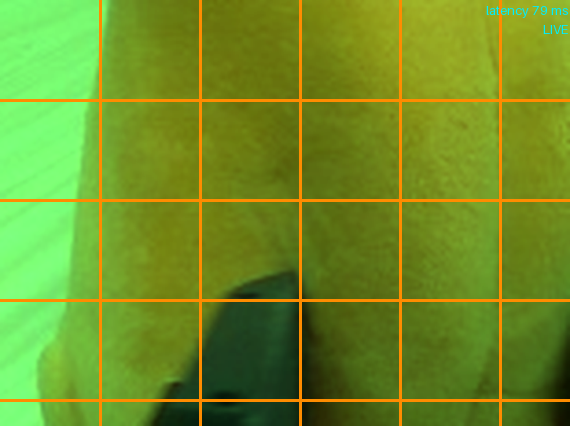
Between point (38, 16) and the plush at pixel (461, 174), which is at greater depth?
Point (38, 16)

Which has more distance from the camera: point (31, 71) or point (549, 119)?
Point (31, 71)

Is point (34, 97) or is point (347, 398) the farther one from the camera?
Point (34, 97)

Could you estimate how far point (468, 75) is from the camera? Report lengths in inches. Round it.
Approximately 4 in

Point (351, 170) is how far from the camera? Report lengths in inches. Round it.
Approximately 4 in

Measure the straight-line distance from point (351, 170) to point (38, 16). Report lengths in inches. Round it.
Approximately 9 in

